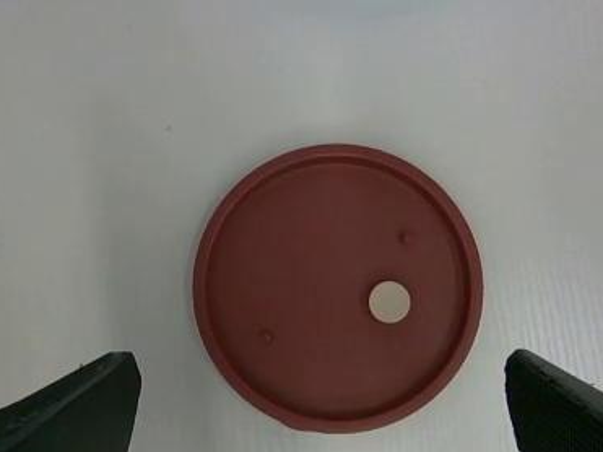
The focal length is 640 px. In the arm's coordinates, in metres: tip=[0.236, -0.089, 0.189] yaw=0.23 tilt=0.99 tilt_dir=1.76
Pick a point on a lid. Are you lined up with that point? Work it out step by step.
Lid: pixel (338, 288)
Going straight down, the gripper lands at: (301, 365)
Error right in the picture: about 0.019 m
Error up in the picture: about 0.039 m
Picture right, in the arm's axes = (cos(yaw), sin(yaw)) = (cos(0.23), sin(0.23)) = (0.974, 0.228)
Picture up, in the arm's axes = (-sin(yaw), cos(yaw)) = (-0.228, 0.974)
Move = error right * picture right + error up * picture up = 0.019 * (0.974, 0.228) + 0.039 * (-0.228, 0.974) = (0.010, 0.042) m
Target = tip + move = (0.236, -0.089) + (0.010, 0.042) = (0.246, -0.047) m
Length of the move = sqrt(0.010^2 + 0.042^2) = 0.043 m
Lined up (within 0.02 m)? 0.043 >= 0.02, so no
